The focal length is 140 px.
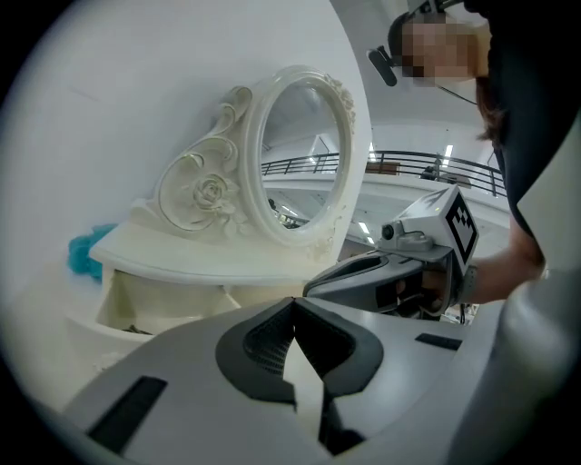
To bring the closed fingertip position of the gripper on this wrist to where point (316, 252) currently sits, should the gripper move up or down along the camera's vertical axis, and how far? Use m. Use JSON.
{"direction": "down", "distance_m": 0.036}

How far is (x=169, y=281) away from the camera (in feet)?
0.342

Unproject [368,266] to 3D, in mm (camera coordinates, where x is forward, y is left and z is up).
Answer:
(146, -89, -42)

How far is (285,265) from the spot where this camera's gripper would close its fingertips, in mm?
347

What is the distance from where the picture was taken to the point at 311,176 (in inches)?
158.53

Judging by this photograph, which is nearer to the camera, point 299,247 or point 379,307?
point 379,307

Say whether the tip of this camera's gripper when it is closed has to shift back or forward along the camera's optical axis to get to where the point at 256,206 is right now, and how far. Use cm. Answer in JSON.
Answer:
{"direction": "forward", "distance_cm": 19.0}

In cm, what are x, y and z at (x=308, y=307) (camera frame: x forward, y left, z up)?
(9.0, -1.1, -5.4)

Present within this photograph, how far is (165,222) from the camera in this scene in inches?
7.10

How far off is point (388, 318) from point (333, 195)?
0.613m

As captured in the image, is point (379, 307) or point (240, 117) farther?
point (240, 117)

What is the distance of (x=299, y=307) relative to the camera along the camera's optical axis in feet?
0.312

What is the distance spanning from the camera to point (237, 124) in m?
0.222

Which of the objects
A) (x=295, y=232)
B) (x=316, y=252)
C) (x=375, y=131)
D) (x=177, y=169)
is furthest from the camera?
(x=375, y=131)

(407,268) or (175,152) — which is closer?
(407,268)

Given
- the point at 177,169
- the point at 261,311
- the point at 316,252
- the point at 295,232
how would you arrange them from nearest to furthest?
1. the point at 261,311
2. the point at 177,169
3. the point at 295,232
4. the point at 316,252

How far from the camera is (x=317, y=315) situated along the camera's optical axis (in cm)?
7.5

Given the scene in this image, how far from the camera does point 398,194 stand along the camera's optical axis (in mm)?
2294

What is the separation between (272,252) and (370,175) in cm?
319.8

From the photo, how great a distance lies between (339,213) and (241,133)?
1.722ft

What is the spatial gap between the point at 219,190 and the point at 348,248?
234.60 inches

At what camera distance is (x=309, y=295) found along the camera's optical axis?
108 millimetres

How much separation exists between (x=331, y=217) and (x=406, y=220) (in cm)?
46.5

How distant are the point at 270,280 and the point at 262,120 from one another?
1.065 feet

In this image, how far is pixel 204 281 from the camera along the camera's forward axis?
13.4cm

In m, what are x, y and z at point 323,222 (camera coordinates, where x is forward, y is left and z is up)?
(0.560, -0.131, 0.034)

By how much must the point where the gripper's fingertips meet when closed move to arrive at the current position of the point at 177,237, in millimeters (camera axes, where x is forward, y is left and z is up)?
(90, 209, 42)
